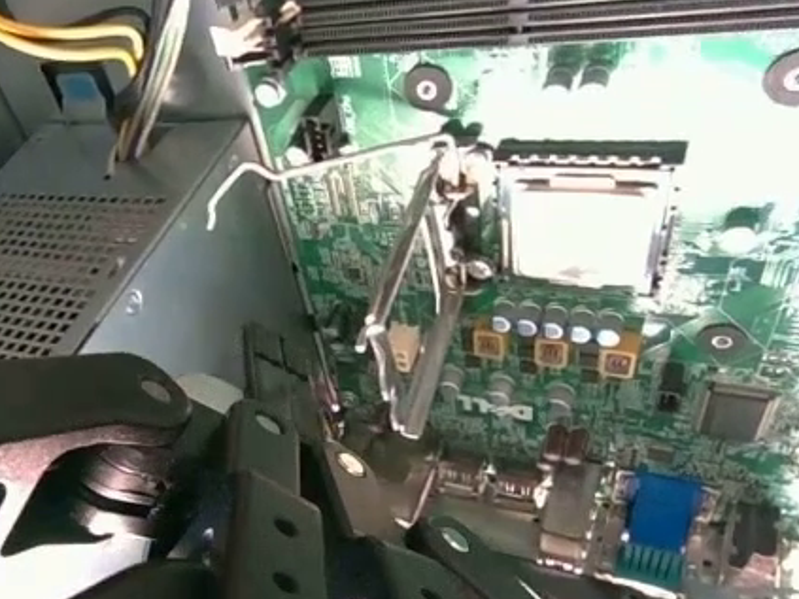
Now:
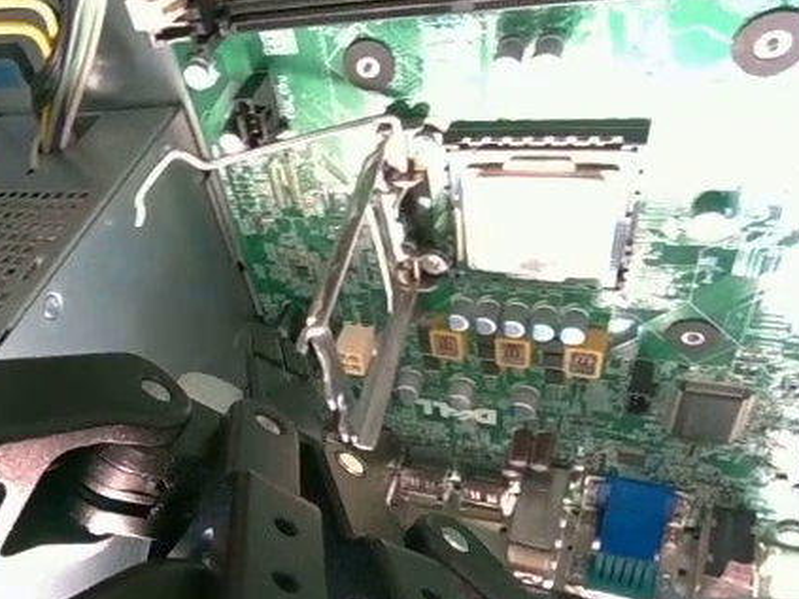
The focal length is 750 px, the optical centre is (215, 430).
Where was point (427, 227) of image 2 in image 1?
[475, 236]
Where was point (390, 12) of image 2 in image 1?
[450, 43]
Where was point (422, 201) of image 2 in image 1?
[470, 211]
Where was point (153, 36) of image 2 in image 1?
[232, 60]
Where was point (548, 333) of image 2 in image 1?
[585, 335]
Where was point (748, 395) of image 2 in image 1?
[774, 397]
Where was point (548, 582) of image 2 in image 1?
[578, 570]
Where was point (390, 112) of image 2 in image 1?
[444, 131]
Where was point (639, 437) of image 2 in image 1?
[668, 435]
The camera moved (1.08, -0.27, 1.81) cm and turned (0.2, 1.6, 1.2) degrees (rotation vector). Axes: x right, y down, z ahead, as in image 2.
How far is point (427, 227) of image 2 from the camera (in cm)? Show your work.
In image 1: (475, 236)
Lens distortion: small
With the camera's turn undone = (475, 236) rotated by (-0.2, -1.6, -1.2) degrees = (448, 235)
Shift in x = 448 - 427 = 21 px
Pixels from centre = 448 - 215 = 233 px
Depth = (focal length * move right - pixels from centre * move ahead) / shift = (750 * 1.08 - 233 * 1.81) / 21 = (810 - 421.73) / 21 = 388.27 / 21 = 18.5 cm
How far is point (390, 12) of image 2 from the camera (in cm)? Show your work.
In image 1: (450, 43)
Lens distortion: small
With the camera's turn undone = (450, 43) rotated by (-0.2, -1.6, -1.2) degrees = (419, 45)
Shift in y = 45 - 12 = 33 px
Pixels from centre = 45 - 430 = -385 px
Depth = (focal length * move down - pixels from centre * move ahead) / shift = (750 * (-0.27) - (-385) * 1.81) / 33 = (-202.5 - (-696.85)) / 33 = 494.35 / 33 = 15.0 cm
